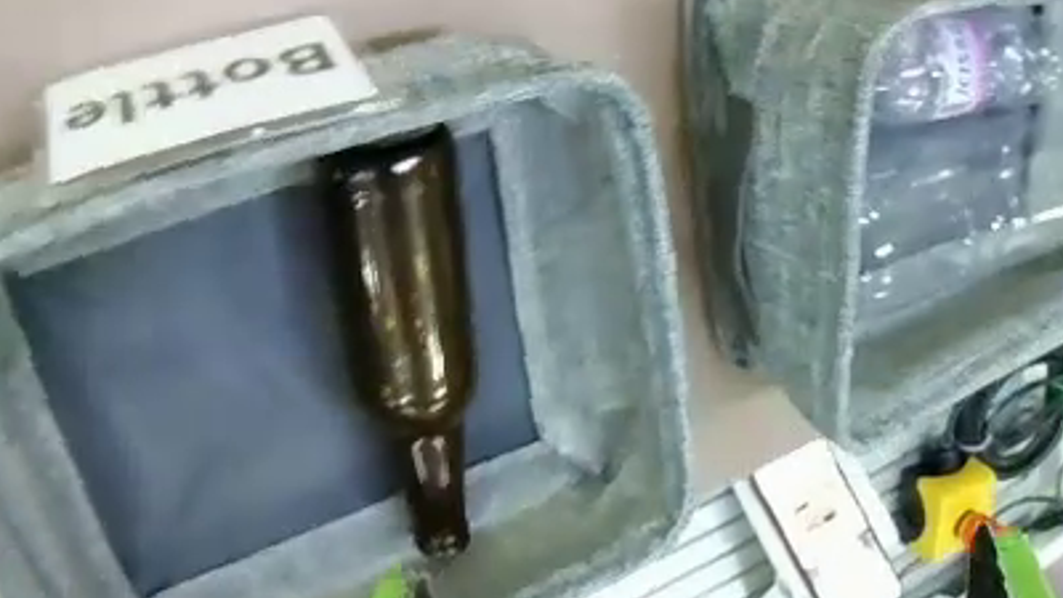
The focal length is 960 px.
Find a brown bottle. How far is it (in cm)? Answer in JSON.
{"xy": [394, 192], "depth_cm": 32.9}
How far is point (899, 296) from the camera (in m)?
0.547
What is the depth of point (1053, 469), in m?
0.959
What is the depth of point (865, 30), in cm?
34.1
